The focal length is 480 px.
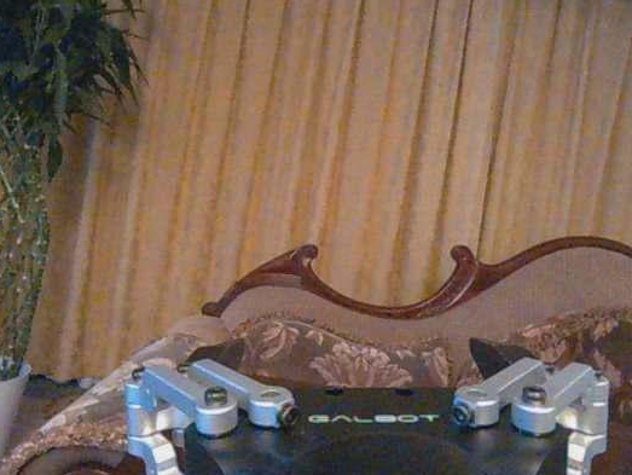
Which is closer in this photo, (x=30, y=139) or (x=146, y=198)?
(x=30, y=139)

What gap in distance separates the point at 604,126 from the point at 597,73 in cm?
25.9

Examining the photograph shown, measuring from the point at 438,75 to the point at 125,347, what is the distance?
1.94 metres

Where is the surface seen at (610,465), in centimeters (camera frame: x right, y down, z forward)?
(27.1, 21.1, 42.4)

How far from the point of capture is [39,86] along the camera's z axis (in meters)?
1.53

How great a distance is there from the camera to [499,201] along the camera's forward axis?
7.383 ft

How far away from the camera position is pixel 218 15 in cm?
219.9

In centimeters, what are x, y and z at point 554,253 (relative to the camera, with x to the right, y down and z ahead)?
(88.2, 5.8, 172.5)

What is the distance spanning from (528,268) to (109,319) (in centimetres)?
184.2

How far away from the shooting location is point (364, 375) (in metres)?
1.44

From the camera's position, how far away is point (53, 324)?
223.3 centimetres

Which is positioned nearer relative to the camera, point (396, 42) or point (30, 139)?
point (30, 139)

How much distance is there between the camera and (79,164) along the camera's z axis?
2205 mm

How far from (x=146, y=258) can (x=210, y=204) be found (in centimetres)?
39.0

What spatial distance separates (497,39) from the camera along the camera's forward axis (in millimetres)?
2170

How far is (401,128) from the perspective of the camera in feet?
7.25
